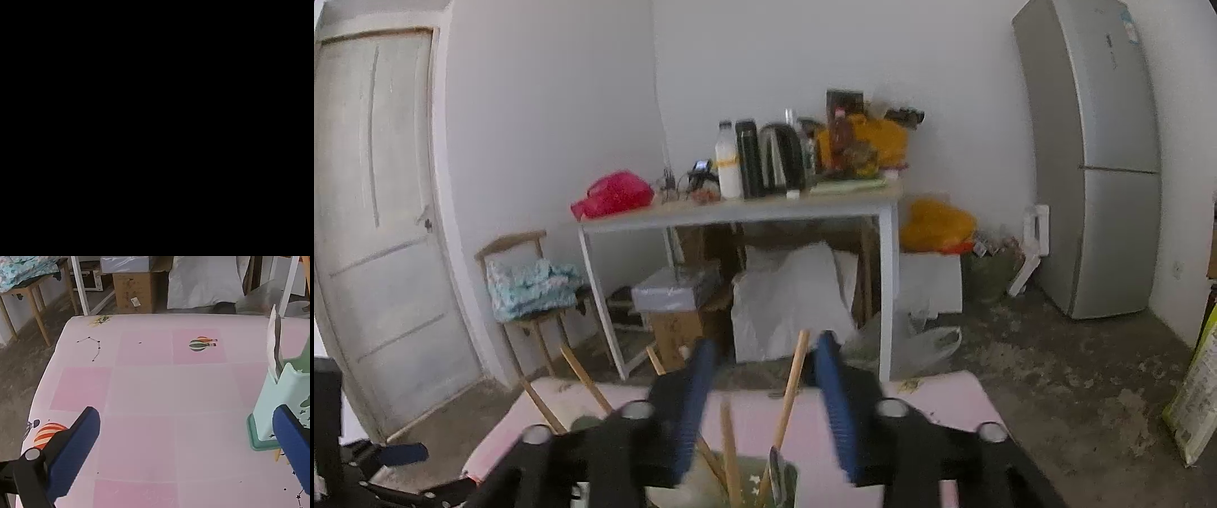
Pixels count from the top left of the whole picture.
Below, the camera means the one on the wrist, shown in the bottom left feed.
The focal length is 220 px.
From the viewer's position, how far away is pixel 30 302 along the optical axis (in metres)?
0.987

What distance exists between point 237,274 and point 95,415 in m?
1.441

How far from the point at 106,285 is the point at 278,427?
1.779m

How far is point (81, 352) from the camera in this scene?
1.319 feet

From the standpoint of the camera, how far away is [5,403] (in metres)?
0.946

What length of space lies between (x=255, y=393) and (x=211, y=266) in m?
1.186

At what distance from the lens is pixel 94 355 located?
395 millimetres

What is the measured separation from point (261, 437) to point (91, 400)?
0.243m

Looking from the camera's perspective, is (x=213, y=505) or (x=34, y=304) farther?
(x=34, y=304)

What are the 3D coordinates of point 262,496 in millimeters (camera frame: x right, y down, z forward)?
(117, 140, 210)

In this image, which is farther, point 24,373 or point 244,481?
point 24,373

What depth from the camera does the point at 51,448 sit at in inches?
3.13

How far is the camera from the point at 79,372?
1.206 feet

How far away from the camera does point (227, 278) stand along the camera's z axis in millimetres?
1251

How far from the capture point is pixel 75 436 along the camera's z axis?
3.58 inches

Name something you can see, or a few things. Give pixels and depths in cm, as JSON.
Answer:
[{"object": "knife", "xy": [276, 343], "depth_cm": 16.2}, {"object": "pink checked cloth", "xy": [150, 443], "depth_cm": 27.6}]

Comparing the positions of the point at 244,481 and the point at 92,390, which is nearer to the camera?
the point at 244,481

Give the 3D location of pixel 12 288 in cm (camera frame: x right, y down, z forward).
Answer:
(-79.1, -45.2, 92.2)
